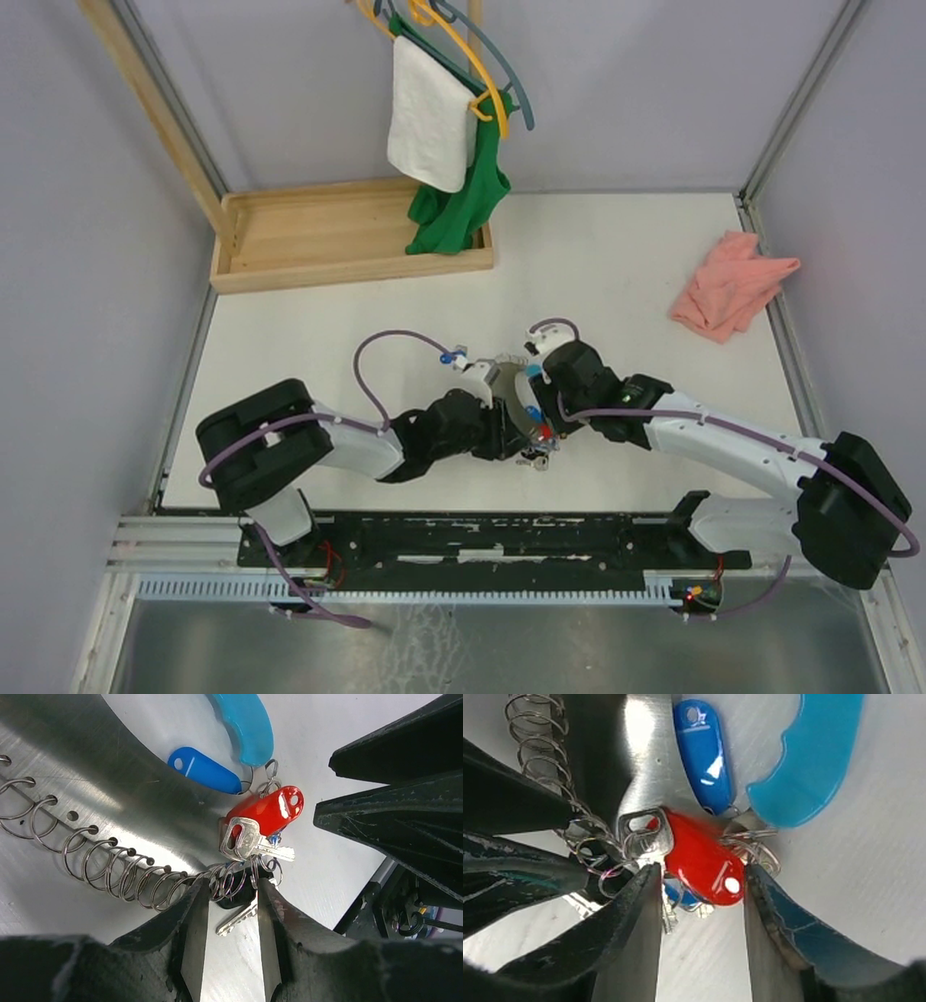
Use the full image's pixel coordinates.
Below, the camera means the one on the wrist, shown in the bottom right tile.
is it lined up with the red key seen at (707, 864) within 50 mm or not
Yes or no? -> yes
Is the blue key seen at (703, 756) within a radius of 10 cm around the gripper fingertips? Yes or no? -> yes
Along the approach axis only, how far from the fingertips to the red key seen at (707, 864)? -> 2.8 cm
